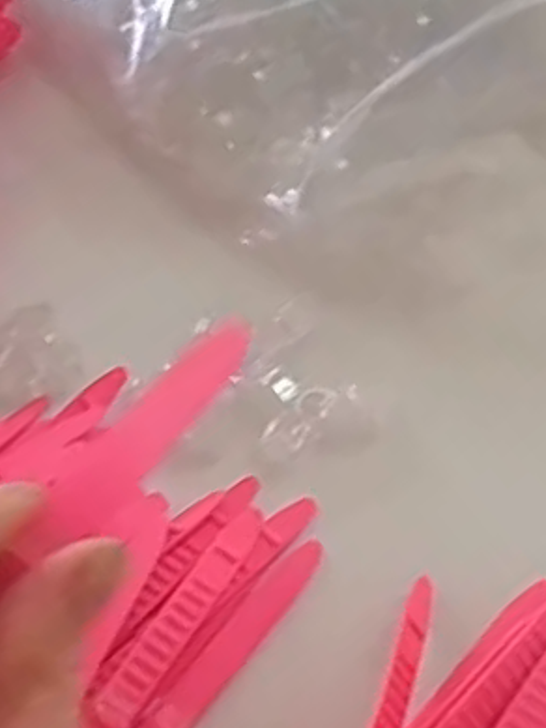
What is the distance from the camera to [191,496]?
0.389m

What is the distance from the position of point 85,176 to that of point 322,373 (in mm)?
227

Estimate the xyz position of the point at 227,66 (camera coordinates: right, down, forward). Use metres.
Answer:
(-0.022, -0.145, 0.504)

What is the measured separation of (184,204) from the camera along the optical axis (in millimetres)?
483

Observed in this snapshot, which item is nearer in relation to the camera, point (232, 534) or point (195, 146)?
point (232, 534)

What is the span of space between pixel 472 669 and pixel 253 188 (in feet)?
0.778

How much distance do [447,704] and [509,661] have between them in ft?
0.078

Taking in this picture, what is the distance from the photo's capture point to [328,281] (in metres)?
0.436

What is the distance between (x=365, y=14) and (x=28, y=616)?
422 millimetres

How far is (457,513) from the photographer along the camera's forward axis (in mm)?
397

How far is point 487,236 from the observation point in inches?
17.21

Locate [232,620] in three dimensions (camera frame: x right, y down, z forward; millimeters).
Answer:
(-13, 83, 349)

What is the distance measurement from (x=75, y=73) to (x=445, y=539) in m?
0.321

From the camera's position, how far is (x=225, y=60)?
0.506 metres

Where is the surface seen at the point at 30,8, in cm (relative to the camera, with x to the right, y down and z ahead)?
(-14.0, -20.6, 60.2)

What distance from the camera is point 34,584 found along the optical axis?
187 millimetres

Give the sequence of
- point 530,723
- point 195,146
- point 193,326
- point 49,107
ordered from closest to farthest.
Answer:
point 530,723 < point 193,326 < point 195,146 < point 49,107

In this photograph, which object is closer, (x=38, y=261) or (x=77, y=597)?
(x=77, y=597)

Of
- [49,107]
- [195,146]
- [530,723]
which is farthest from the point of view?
[49,107]

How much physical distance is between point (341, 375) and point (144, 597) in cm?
12.1

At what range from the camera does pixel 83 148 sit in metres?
0.585

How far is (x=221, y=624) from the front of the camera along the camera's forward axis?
346 millimetres

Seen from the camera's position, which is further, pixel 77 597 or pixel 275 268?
pixel 275 268
